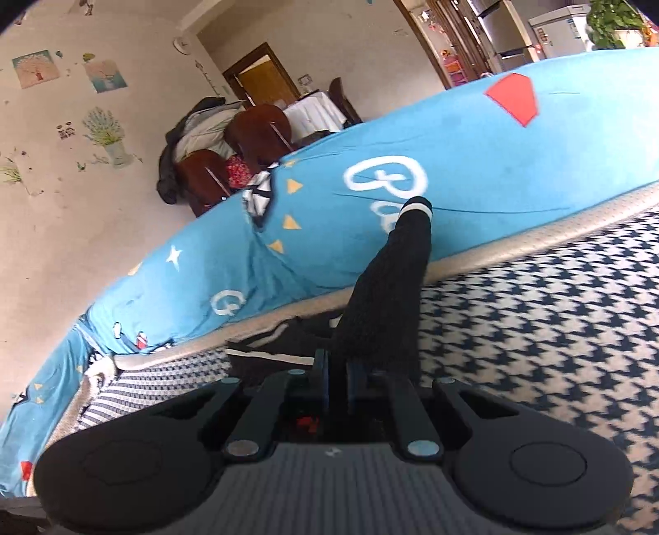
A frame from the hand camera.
### Estimate the distance from the camera to the surface at (242,331).
[A] 945 millimetres [B] 430 millimetres [C] 196 millimetres [D] 89 millimetres
B

### Of the surface at (205,303) and the surface at (96,397), which is a longer way from the camera?
[A] the surface at (205,303) [B] the surface at (96,397)
B

### Measure the surface at (377,236) to the surface at (356,57), straight line.
[A] 3867 millimetres [B] 1658 millimetres [C] 2532 millimetres [D] 5906 millimetres
A

### What's the difference between how far the surface at (468,331) is and how far the surface at (295,498) is from the camera?
[A] 190 millimetres [B] 51 millimetres [C] 123 millimetres [D] 79 millimetres
A

### farther from camera: the surface at (377,236) or the surface at (356,57)?
[A] the surface at (356,57) [B] the surface at (377,236)
A

### Straight-line distance, the surface at (468,331) to the surface at (96,397)?
[A] 8085 millimetres [B] 1757 millimetres [C] 819 millimetres [D] 3769 millimetres
C

### Tell me the distance between the surface at (205,303) and the surface at (242,331).
[A] 92 millimetres [B] 57 millimetres
A

